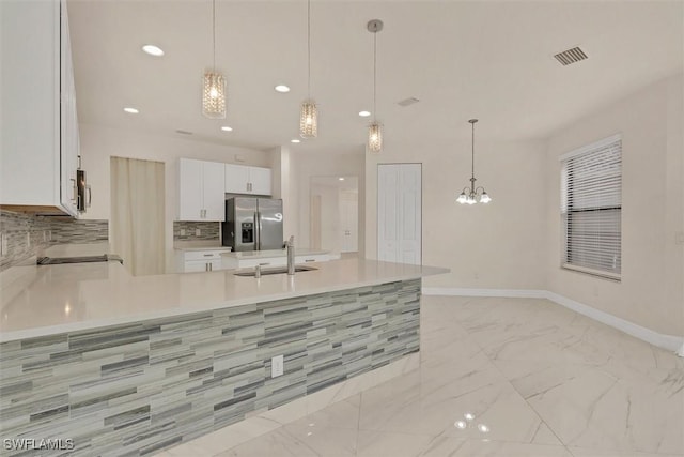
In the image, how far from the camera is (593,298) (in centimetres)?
432

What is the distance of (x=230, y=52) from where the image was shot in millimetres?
2721

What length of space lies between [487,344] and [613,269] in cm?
215

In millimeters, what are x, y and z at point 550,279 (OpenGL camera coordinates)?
(3372, -828, -5348)

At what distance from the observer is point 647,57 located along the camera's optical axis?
9.34 ft

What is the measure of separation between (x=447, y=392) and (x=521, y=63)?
9.18 ft

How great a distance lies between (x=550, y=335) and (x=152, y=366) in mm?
3872

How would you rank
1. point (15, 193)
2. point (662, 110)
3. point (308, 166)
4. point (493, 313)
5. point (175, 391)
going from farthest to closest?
point (308, 166) → point (493, 313) → point (662, 110) → point (175, 391) → point (15, 193)

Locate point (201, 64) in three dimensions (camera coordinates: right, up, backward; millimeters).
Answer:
(-1236, 1438, -2914)

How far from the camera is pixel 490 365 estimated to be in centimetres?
289

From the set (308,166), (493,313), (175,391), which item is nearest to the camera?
(175,391)

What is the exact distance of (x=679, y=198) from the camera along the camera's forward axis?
10.6ft

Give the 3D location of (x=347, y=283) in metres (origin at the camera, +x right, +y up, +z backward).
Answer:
(0.04, -0.33, -2.01)

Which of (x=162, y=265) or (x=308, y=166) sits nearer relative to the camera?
(x=162, y=265)

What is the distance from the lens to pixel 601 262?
437 centimetres

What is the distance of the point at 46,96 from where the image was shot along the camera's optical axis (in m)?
1.27

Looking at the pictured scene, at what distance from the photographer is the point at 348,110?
4094 millimetres

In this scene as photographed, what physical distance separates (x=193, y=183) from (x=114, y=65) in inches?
95.5

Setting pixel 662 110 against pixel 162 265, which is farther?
pixel 162 265

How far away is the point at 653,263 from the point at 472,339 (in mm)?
2025

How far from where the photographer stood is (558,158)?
5062 mm

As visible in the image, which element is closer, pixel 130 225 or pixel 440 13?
pixel 440 13

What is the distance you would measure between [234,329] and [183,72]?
249cm
